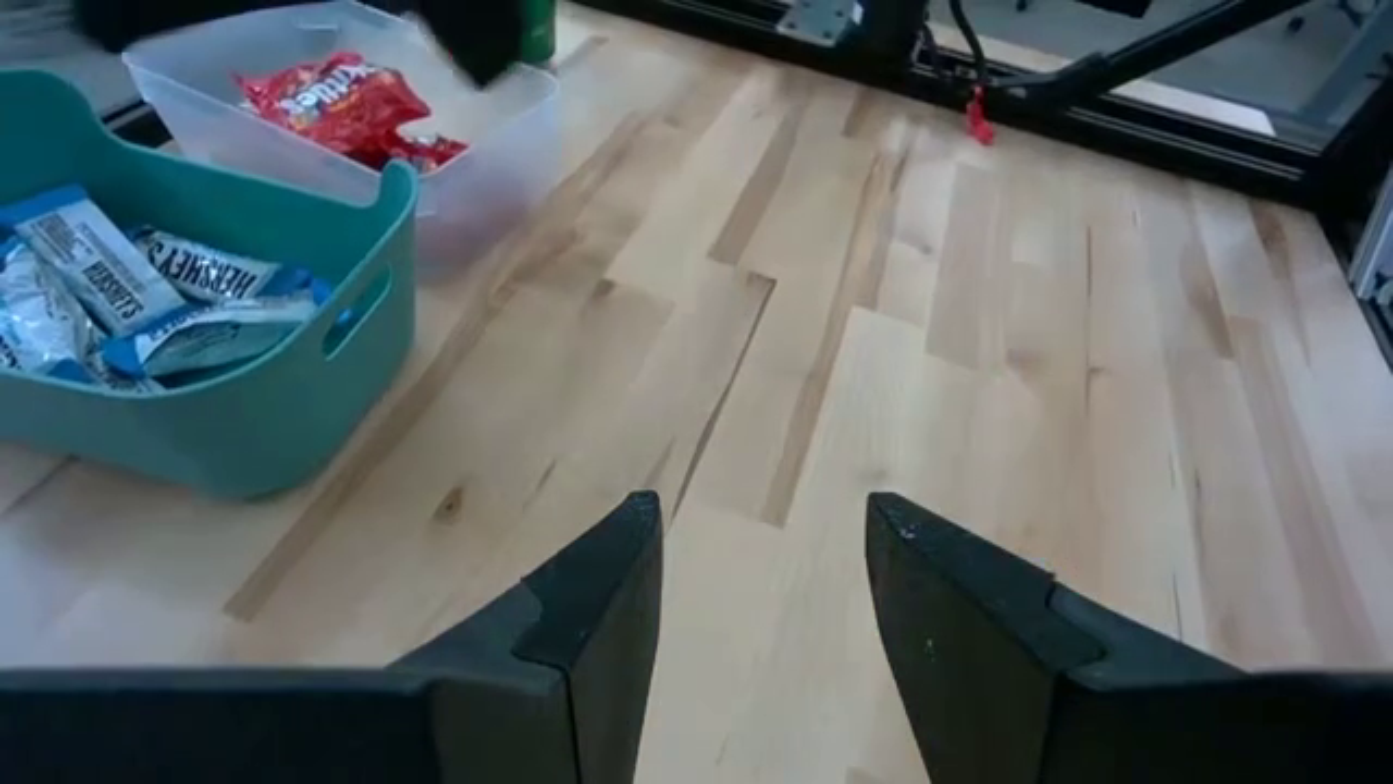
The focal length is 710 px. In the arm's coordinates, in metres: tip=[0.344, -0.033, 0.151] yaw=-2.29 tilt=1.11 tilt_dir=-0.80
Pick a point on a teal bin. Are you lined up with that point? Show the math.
Teal bin: at (240, 434)
Where the gripper would land if lowered vertically: below the image
Gap right in the image ≈ -0.147 m
Gap up in the image ≈ 0.087 m
Image right, in the arm's axes = (cos(yaw), sin(yaw)) = (cos(-2.29), sin(-2.29)) = (-0.659, -0.752)
Image up, in the arm's axes = (-sin(yaw), cos(yaw)) = (0.752, -0.659)
Move = gap right × image right + gap up × image up = -0.147 × (-0.659, -0.752) + 0.087 × (0.752, -0.659) = (0.162, 0.053) m
Goal = tip + move = (0.344, -0.033) + (0.162, 0.053) = (0.506, 0.020) m
Distance to move = √(0.162² + 0.053²) = 0.170 m
Lined up (within 0.02 m)? 0.170 ≥ 0.02, so no
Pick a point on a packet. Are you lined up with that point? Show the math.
Packet: at (59, 225)
Where the gripper would land if lowered vertically: below the image
Gap right in the image ≈ -0.277 m
Gap up in the image ≈ 0.203 m
Image right, in the arm's axes = (cos(yaw), sin(yaw)) = (cos(-2.29), sin(-2.29)) = (-0.659, -0.752)
Image up, in the arm's axes = (-sin(yaw), cos(yaw)) = (0.752, -0.659)
Move = gap right × image right + gap up × image up = -0.277 × (-0.659, -0.752) + 0.203 × (0.752, -0.659) = (0.335, 0.075) m
Goal = tip + move = (0.344, -0.033) + (0.335, 0.075) = (0.679, 0.042) m
Distance to move = √(0.335² + 0.075²) = 0.343 m
Lined up (within 0.02 m)? 0.343 ≥ 0.02, so no
